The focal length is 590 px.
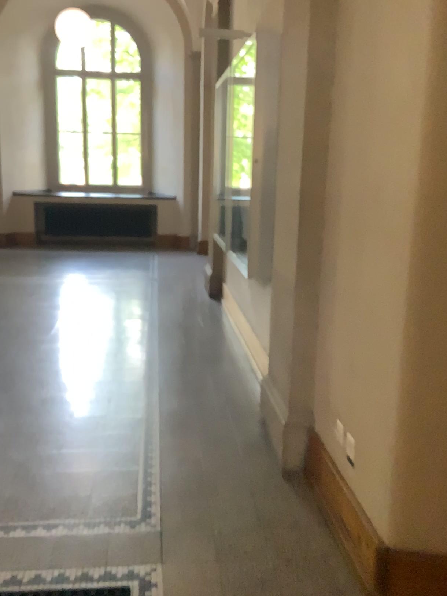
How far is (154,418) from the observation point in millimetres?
3322

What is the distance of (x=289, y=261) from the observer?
2.73 metres

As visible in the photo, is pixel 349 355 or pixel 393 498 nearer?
pixel 393 498

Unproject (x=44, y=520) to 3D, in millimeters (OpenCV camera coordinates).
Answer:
(-712, 883, 2375)

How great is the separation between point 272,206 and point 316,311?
0.82 m

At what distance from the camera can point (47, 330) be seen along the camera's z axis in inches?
194

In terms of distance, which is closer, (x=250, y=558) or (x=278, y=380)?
(x=250, y=558)

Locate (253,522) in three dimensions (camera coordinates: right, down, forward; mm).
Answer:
(119, 900, 2398)

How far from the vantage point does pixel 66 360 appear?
421 cm

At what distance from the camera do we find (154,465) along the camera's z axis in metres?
2.82

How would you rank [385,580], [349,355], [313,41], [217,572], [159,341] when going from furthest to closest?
[159,341]
[313,41]
[349,355]
[217,572]
[385,580]

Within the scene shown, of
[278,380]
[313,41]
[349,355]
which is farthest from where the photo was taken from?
[278,380]

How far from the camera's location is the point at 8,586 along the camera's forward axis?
79.1 inches

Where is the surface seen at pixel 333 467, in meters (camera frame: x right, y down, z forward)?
(0.44, 0.69, 2.42)

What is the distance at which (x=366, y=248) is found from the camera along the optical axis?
212 centimetres

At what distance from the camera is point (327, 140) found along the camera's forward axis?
2.48 meters

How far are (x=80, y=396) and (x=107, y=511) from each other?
4.07 feet

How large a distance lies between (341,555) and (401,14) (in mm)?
1854

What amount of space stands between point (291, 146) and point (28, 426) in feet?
6.57

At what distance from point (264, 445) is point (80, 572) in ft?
4.00

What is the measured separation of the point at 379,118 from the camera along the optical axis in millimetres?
1950

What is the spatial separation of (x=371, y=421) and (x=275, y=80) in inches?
76.7
